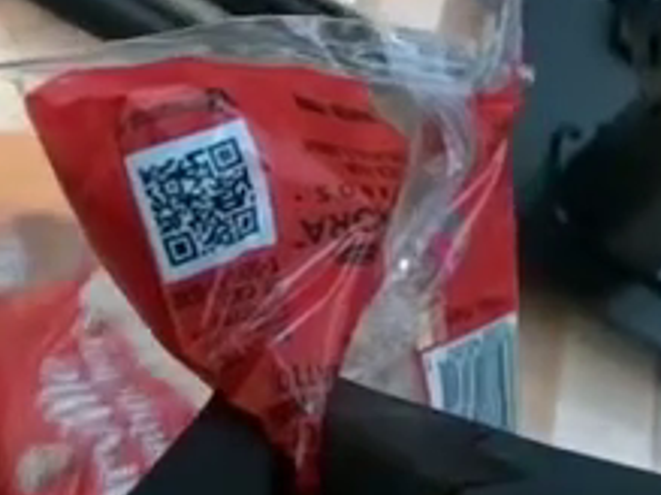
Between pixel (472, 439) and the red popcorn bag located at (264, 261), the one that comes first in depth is pixel (472, 439).
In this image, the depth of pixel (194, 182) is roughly 4.1 inches.
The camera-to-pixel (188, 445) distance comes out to 3.3 inches.
